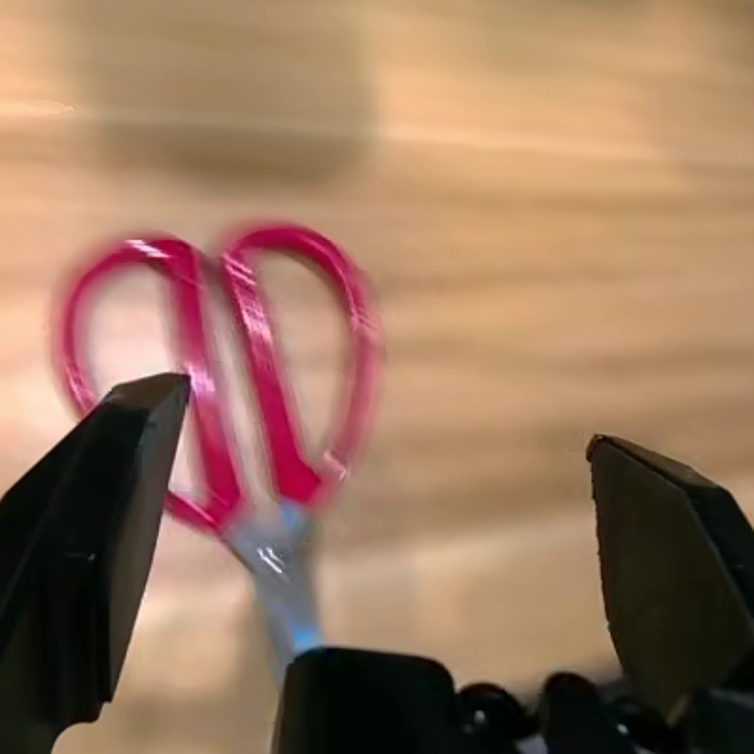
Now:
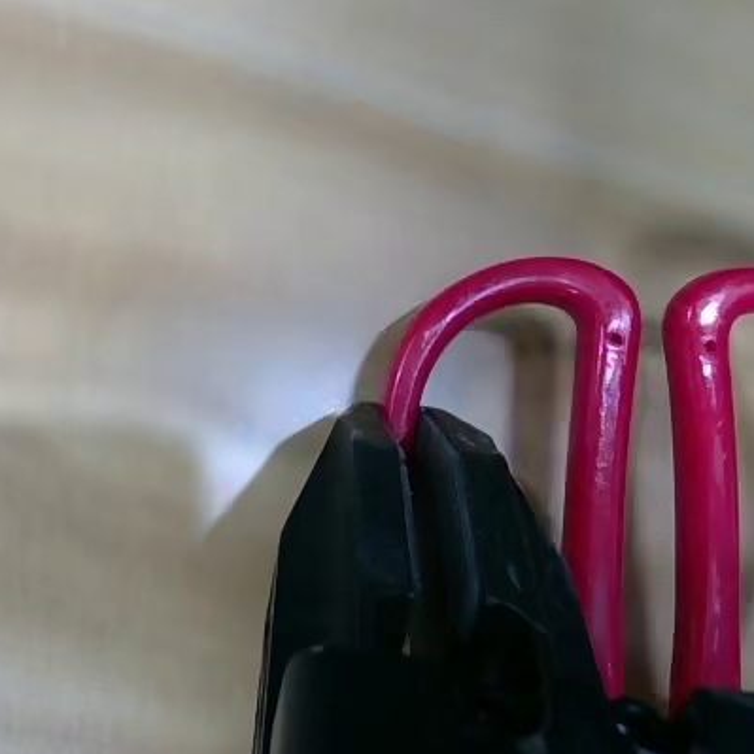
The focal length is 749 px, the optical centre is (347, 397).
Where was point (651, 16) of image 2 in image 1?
[144, 70]
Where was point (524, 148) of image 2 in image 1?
[74, 187]
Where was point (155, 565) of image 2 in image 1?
out of view
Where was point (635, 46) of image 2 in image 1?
[138, 95]
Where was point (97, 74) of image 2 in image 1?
out of view
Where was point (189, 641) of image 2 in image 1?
out of view
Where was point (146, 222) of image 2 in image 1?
out of view
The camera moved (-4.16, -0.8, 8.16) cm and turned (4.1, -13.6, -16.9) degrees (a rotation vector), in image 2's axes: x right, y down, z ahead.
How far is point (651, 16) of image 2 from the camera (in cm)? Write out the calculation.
Match in image 1: (144, 70)
Lens distortion: small
Without the rotation = (144, 70) rotated by (-4.1, 13.6, 16.9) degrees = (417, 120)
Disparity in x = 417 - 651 = -234 px
Pixels from centre = 417 - 347 = 70 px
Depth = (focal length * move right - pixels from centre * move ahead) / disparity = (749 * (-4.16) - 70 * 8.16) / (-234) = (-3115.84 - 571.2) / (-234) = -3687.04 / (-234) = 15.8 cm
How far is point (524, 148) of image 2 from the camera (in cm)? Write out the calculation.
Match in image 1: (74, 187)
Lens distortion: small
Without the rotation = (74, 187) rotated by (-4.1, 13.6, 16.9) degrees = (323, 211)
Disparity in x = 323 - 524 = -201 px
Pixels from centre = 323 - 347 = -24 px
Depth = (focal length * move right - pixels from centre * move ahead) / disparity = (749 * (-4.16) - (-24) * 8.16) / (-201) = (-3115.84 - (-195.84)) / (-201) = -2920 / (-201) = 14.5 cm
